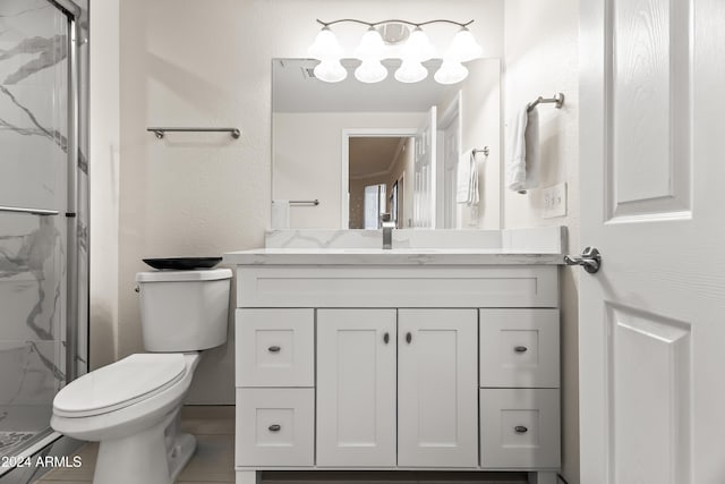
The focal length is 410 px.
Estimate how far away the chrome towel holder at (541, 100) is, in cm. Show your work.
Endpoints: (527, 104), (565, 100)
True size ≈ 13.8 cm
Apparent size = √((565 − 527)² + (104 − 100)²) = 38 px
Distance = focal length × true size ÷ apparent size = 410 × 13.8 ÷ 38 = 148.9 cm
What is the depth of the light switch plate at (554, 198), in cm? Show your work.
Endpoints: (556, 184), (556, 217)
True size ≈ 12.6 cm
Apparent size = 217 − 184 = 33 px
Distance = focal length × true size ÷ apparent size = 410 × 12.6 ÷ 33 = 156.5 cm
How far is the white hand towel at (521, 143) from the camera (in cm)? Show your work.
Endpoints: (528, 103), (521, 193)
True size ≈ 36.0 cm
Apparent size = √((528 − 521)² + (193 − 103)²) = 90 px
Distance = focal length × true size ÷ apparent size = 410 × 36.0 ÷ 90 = 164.0 cm
